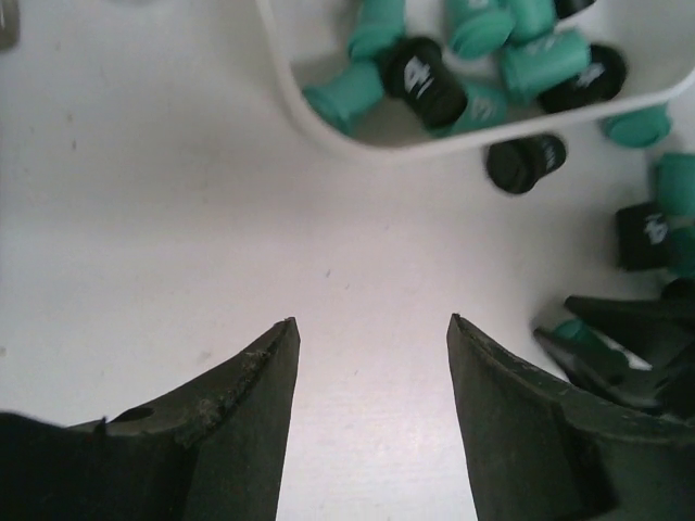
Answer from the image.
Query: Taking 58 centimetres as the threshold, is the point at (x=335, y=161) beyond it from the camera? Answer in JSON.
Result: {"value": false}
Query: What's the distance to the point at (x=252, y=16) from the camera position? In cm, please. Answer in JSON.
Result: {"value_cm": 23.5}
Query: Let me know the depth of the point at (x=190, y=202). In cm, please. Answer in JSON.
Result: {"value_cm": 23.3}
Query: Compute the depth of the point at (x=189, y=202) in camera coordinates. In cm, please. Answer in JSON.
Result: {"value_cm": 23.3}
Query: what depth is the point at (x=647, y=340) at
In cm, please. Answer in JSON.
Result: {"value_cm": 24.2}
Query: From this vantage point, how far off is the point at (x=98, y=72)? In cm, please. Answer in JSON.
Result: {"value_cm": 21.9}
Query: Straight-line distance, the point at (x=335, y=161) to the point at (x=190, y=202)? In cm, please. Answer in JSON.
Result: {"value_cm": 8.5}
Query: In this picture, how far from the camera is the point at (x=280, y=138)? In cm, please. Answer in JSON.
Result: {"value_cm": 24.2}
